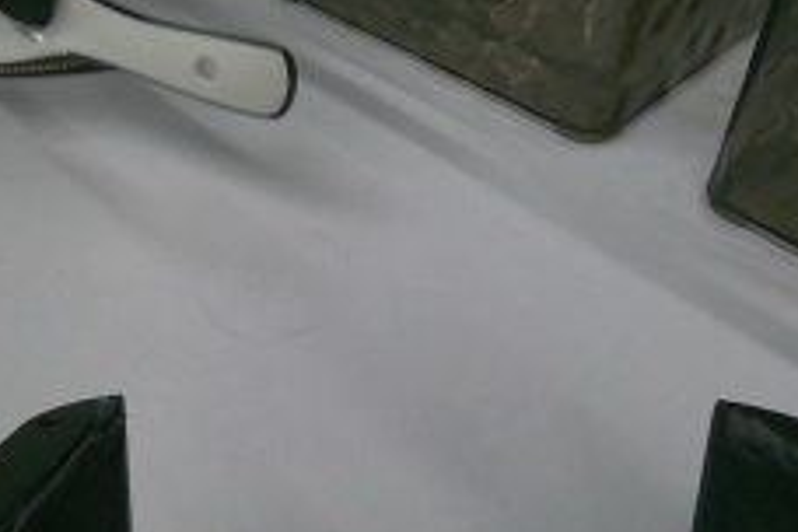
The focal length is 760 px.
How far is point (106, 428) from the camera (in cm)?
8.7
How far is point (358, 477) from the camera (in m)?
0.159
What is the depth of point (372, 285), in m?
0.191
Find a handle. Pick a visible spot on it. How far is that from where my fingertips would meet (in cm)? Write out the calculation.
Where the fingertips would meet: pixel (395, 426), depth ~ 11.2 cm
Handle: pixel (229, 71), depth ~ 19.4 cm
Forward = object depth - fingertip depth = 19.4 - 11.2 = 8.2 cm
Right of the fingertips ~ -3.6 cm
Down from the fingertips ~ -8.6 cm
Straight-line distance = sqrt(forward**2 + right**2 + down**2) = sqrt(8.2**2 + (-3.6)**2 + (-8.6)**2) = 12.4 cm
